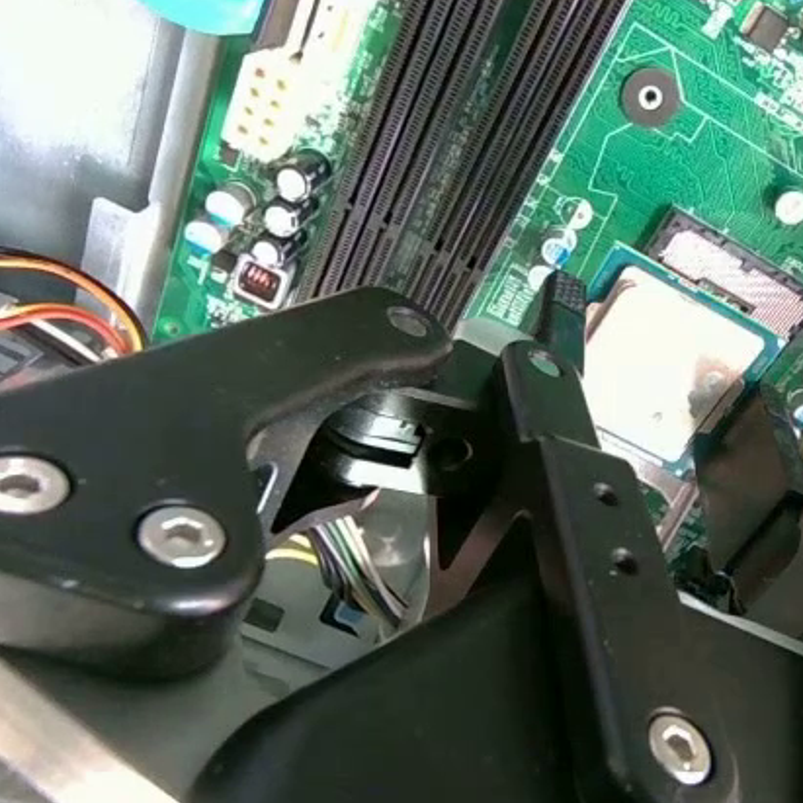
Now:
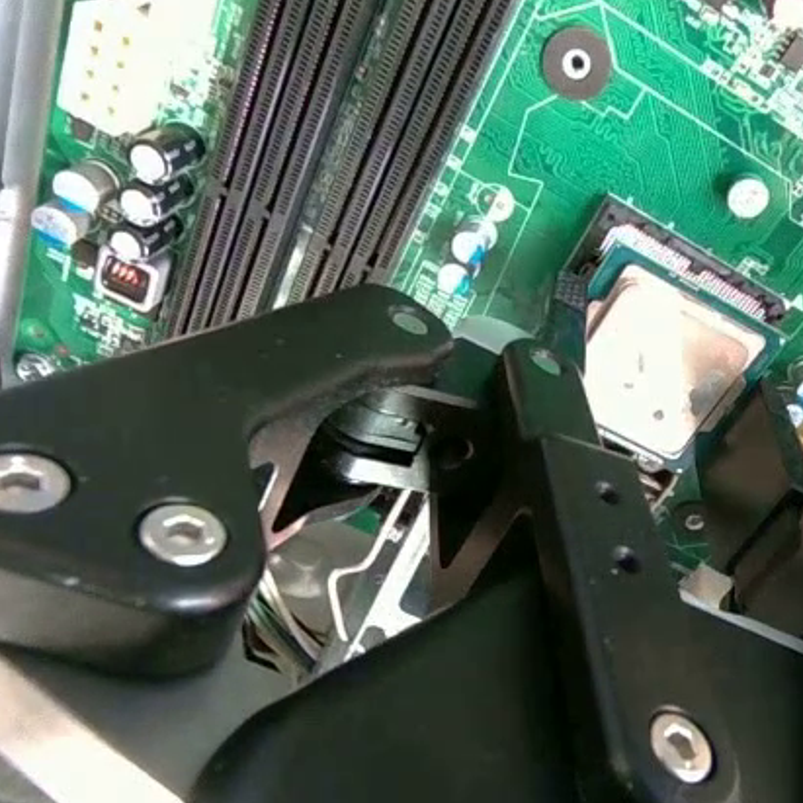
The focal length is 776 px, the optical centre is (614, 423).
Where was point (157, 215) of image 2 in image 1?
[294, 227]
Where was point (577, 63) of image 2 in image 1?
[650, 96]
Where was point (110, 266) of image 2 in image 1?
[247, 271]
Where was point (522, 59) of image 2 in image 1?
[604, 94]
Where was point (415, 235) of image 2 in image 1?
[506, 241]
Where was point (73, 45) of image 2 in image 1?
[238, 89]
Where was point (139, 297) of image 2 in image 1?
[270, 297]
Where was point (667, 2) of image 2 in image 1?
[727, 47]
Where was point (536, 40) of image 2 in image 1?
[617, 78]
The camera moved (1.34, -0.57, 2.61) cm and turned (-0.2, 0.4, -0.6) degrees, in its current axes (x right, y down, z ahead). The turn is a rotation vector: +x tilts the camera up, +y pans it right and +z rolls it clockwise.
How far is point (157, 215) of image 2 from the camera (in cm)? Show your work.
Same point in image 1: (294, 227)
Lens distortion: small
Without the rotation = (294, 227) rotated by (0.2, -0.4, 0.6) degrees = (289, 220)
Disparity in x = 289 − 157 = 132 px
Pixels from centre = 289 − 614 = -325 px
Depth = (focal length × move right − pixels from centre × move ahead) / disparity = (776 × 1.34 − (-325) × 2.61) / 132 = (1039.84 − (-848.25)) / 132 = 1888.09 / 132 = 14.3 cm
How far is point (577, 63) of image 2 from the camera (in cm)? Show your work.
Same point in image 1: (650, 96)
Lens distortion: small
Without the rotation = (650, 96) rotated by (0.2, -0.4, 0.6) degrees = (648, 93)
Disparity in x = 648 − 577 = 71 px
Pixels from centre = 648 − 614 = 34 px
Depth = (focal length × move right − pixels from centre × move ahead) / disparity = (776 × 1.34 − 34 × 2.61) / 71 = (1039.84 − 88.74) / 71 = 951.1 / 71 = 13.4 cm
